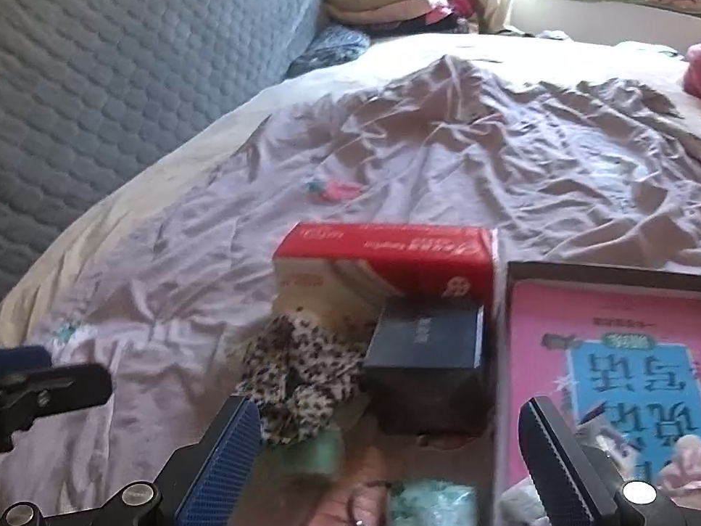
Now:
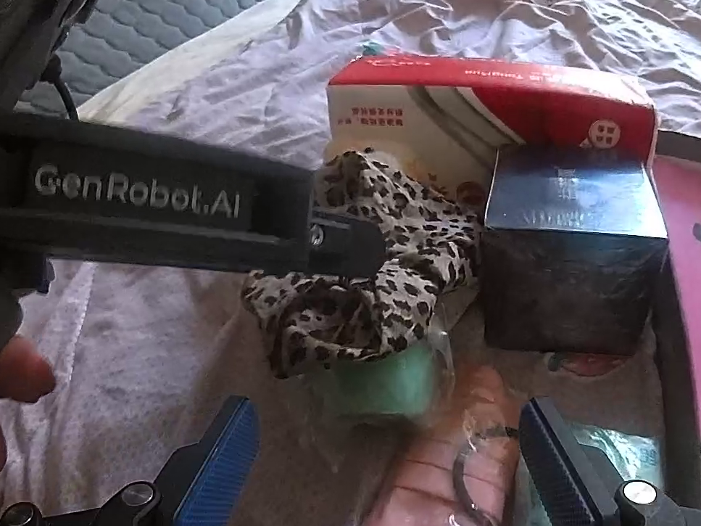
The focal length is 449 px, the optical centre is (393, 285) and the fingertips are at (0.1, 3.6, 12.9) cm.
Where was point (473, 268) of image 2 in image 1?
[362, 388]
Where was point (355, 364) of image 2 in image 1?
[288, 447]
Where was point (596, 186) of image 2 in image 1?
[442, 330]
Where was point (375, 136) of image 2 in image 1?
[304, 295]
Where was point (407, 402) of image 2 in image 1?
[321, 467]
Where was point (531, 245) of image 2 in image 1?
[392, 375]
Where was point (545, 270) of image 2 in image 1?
[406, 389]
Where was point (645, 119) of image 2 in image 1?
[488, 271]
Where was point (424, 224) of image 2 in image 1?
[332, 361]
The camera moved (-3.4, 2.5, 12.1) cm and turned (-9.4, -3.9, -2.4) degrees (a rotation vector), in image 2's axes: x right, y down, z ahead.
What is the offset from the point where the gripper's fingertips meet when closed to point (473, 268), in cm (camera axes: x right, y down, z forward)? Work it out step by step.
Same point in image 1: (362, 388)
Lens distortion: small
Without the rotation = (362, 388) rotated by (9.4, 3.9, 2.4) degrees = (390, 312)
Shift in x = 390 - 473 = -83 px
Pixels from centre = 390 - 393 = -3 px
Depth = (focal length * move right - pixels from centre * move ahead) / shift = (449 * (-3.4) - (-3) * 12.1) / (-83) = (-1526.6 - (-36.3)) / (-83) = -1490.3 / (-83) = 18.0 cm
Right of the camera = (x - centre x) * depth / focal length = (473 - 393) * 18.0 / 449 = 3.2 cm
Down from the camera = (y - centre y) * depth / focal length = (268 - 285) * 18.0 / 449 = -0.7 cm
From the fingertips = (right, down, depth) - fingertips = (3.2, -0.7, 18.0) - (0.1, 3.6, 12.9) = (3.1, -4.3, 5.1) cm
Would closing now pinch that exact spot? no
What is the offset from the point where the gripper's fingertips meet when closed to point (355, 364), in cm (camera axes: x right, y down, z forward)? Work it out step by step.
Same point in image 1: (288, 447)
Lens distortion: too large to triangulate
Depth ≈ 14.3 cm
Right of the camera = (x - centre x) * depth / focal length = (355 - 393) * 14.3 / 449 = -1.2 cm
Down from the camera = (y - centre y) * depth / focal length = (364 - 285) * 14.3 / 449 = 2.5 cm
From the fingertips = (right, down, depth) - fingertips = (-1.2, 2.5, 14.3) - (0.1, 3.6, 12.9) = (-1.3, -1.1, 1.4) cm
Would closing now pinch that exact spot? no
